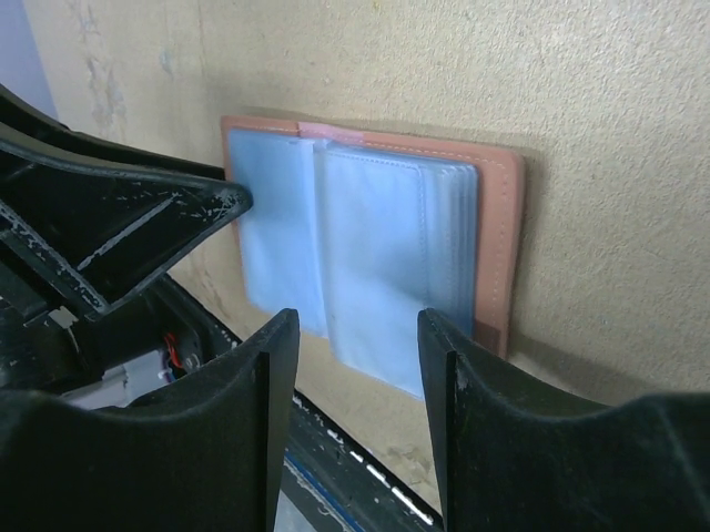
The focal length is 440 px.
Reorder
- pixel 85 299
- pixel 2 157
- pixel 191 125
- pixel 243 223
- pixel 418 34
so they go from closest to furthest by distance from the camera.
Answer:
pixel 418 34
pixel 2 157
pixel 85 299
pixel 243 223
pixel 191 125

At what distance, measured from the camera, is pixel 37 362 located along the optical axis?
31.9 cm

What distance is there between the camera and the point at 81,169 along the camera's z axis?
0.17m

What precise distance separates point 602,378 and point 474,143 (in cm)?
7.8

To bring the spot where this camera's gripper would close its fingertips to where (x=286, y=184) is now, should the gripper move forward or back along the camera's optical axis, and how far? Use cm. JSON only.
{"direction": "forward", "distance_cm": 4.1}

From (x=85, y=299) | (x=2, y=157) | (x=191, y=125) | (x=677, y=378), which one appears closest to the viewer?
(x=677, y=378)

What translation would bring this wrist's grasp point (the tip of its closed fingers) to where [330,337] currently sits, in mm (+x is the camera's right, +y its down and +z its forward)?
(-14, 14, 51)

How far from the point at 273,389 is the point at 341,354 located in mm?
95

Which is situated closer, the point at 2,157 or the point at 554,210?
the point at 554,210

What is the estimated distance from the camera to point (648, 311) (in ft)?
0.36

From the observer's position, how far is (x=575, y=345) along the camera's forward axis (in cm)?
12.7

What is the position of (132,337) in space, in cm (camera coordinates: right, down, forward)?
(-20.2, 5.8, 38.0)

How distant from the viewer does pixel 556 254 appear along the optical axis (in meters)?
0.12

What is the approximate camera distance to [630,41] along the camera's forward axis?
0.09 m

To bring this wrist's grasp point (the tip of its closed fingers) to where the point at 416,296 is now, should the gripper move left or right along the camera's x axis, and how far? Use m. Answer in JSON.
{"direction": "right", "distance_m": 0.020}

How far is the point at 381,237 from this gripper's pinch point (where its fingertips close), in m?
0.03

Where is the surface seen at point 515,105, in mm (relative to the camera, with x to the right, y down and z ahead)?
(41, -45, 116)

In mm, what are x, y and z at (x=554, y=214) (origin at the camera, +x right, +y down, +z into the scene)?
(52, -16, 118)

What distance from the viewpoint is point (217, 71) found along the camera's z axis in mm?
219

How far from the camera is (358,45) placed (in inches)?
5.83

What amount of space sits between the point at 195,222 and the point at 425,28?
130mm

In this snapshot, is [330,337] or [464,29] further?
[330,337]

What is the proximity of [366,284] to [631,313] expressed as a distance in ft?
0.29

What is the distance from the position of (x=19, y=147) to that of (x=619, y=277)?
19.7 cm

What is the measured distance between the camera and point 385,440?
221 mm

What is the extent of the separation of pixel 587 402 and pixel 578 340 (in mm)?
56

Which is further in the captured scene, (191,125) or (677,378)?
(191,125)
